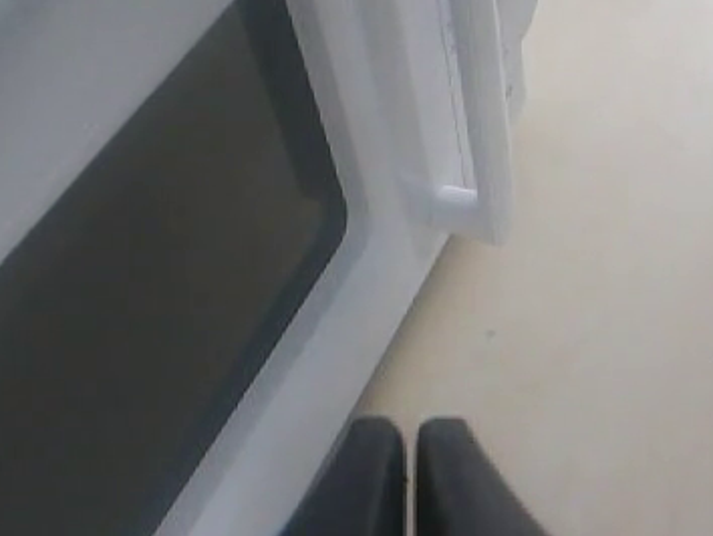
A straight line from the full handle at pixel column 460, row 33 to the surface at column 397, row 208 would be 0.08 m long.
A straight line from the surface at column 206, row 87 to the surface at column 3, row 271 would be 0.08 m long.
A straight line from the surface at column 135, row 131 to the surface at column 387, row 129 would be 0.13 m long.
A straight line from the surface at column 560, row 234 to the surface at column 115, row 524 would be 0.25 m long.
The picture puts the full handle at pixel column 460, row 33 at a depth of 0.33 m.
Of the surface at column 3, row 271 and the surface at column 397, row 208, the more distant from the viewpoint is the surface at column 397, row 208.
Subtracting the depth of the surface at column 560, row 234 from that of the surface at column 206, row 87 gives -0.18 m.
